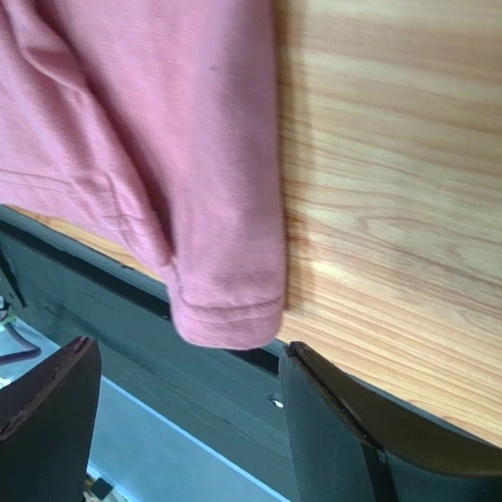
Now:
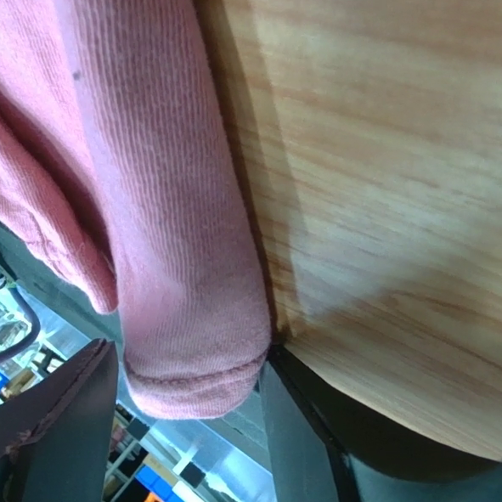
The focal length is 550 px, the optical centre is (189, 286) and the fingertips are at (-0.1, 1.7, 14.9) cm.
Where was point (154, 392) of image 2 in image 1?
[199, 319]
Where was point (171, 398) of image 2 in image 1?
[211, 325]
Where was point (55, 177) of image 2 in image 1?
[137, 167]
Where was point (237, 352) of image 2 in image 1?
[262, 287]
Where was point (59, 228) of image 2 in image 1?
[139, 200]
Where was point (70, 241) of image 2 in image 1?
[145, 210]
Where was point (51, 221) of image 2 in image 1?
[134, 194]
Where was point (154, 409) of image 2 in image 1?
[196, 338]
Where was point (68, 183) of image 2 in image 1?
[145, 173]
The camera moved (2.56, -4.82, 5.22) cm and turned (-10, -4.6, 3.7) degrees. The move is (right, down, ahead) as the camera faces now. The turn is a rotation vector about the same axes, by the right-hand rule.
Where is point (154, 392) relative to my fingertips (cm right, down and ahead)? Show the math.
Same point in image 1: (199, 319)
Lens distortion: small
Corrected for the turn = (199, 319) rotated by (10, 4.6, -3.7) degrees = (243, 220)
Shift in y = 220 - 392 = -172 px
Pixels from centre = 220 - 286 = -66 px
Depth = (focal length * move down - pixels from centre * move ahead) / shift = (550 * (-4.82) - (-66) * 5.22) / (-172) = (-2651 - (-344.52)) / (-172) = -2306.48 / (-172) = 13.4 cm
Right of the camera = (x - centre x) * depth / focal length = (154 - 189) * 13.4 / 550 = -0.9 cm
Down from the camera = (y - centre y) * depth / focal length = (392 - 286) * 13.4 / 550 = 2.6 cm
From the fingertips = (right, down, depth) - fingertips = (-0.9, 2.6, 13.4) - (-0.1, 1.7, 14.9) = (-0.8, 0.9, -1.5) cm
Between the fingers? yes
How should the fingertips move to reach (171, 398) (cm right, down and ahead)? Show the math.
Same point in image 1: (211, 325)
Lens distortion: small
Corrected for the turn = (211, 325) rotated by (10, 4.6, -3.7) degrees = (255, 226)
Shift in y = 226 - 398 = -172 px
Pixels from centre = 226 - 286 = -60 px
Depth = (focal length * move down - pixels from centre * move ahead) / shift = (550 * (-4.82) - (-60) * 5.22) / (-172) = (-2651 - (-313.2)) / (-172) = -2337.8 / (-172) = 13.6 cm
Right of the camera = (x - centre x) * depth / focal length = (171 - 189) * 13.6 / 550 = -0.4 cm
Down from the camera = (y - centre y) * depth / focal length = (398 - 286) * 13.6 / 550 = 2.8 cm
From the fingertips = (right, down, depth) - fingertips = (-0.4, 2.8, 13.6) - (-0.1, 1.7, 14.9) = (-0.3, 1.1, -1.3) cm
Between the fingers? yes
